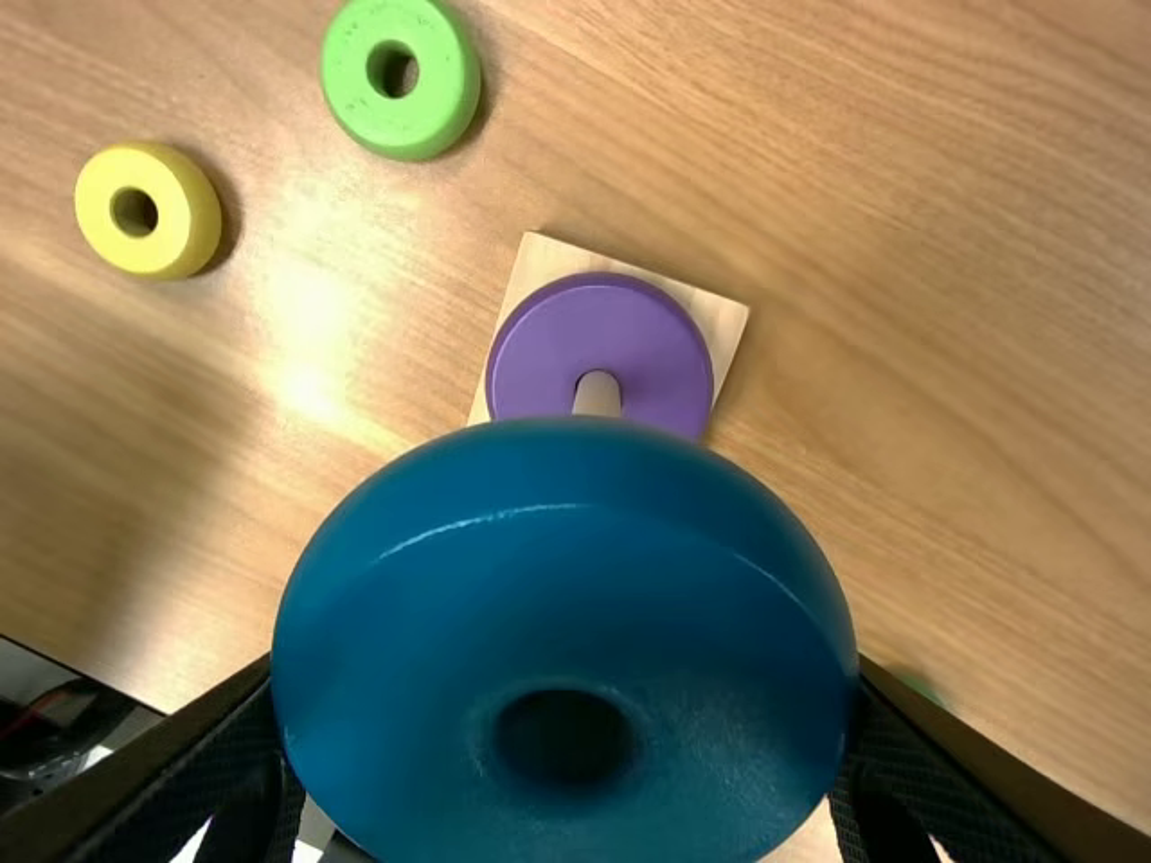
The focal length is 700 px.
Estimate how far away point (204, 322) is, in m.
0.275
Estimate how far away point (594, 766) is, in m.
0.085
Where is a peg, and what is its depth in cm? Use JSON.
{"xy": [597, 392], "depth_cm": 20.9}
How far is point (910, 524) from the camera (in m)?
0.282
